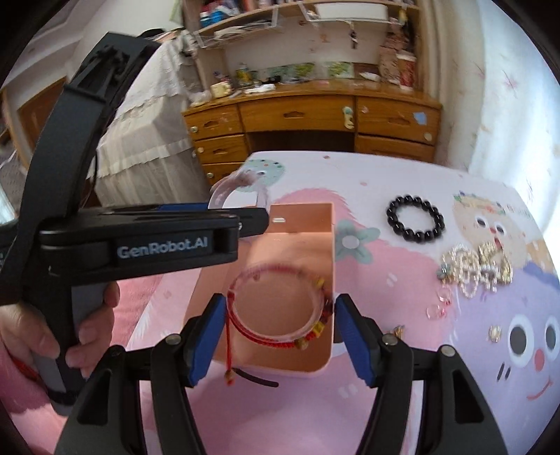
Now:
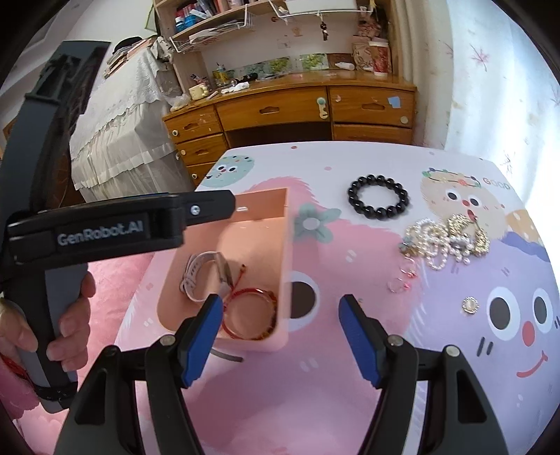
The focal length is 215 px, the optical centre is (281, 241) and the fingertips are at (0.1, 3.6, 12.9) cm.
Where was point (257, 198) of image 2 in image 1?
[296, 210]
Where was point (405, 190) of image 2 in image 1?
[441, 215]
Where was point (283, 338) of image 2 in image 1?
[323, 364]
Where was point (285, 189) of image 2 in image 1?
[330, 205]
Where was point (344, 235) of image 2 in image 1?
[384, 257]
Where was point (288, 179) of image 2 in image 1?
[323, 191]
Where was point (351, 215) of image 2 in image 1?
[390, 236]
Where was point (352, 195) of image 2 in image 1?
[392, 216]
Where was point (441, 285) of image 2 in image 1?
[472, 312]
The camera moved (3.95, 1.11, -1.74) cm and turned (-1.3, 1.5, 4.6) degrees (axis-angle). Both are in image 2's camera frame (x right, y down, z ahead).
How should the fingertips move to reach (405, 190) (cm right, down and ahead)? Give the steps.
Same point in image 1: (441, 215)
Lens distortion: too large to triangulate
Estimated depth: about 26.1 cm
Right of the camera: about 17.6 cm
Down from the camera: about -7.1 cm
Offset = (right, down, depth) - fingertips = (17.6, -7.1, 26.1) - (0.1, 3.6, 12.9) = (17.5, -10.7, 13.2) cm
Would closing now pinch that exact spot? no
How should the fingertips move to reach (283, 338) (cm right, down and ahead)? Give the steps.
Same point in image 1: (323, 364)
Lens distortion: too large to triangulate
Estimated depth: about 17.3 cm
Right of the camera: about 0.2 cm
Down from the camera: about 8.5 cm
Offset = (right, down, depth) - fingertips = (0.2, 8.5, 17.3) - (0.1, 3.6, 12.9) = (0.1, 4.9, 4.4) cm
Would closing now pinch that exact spot? no
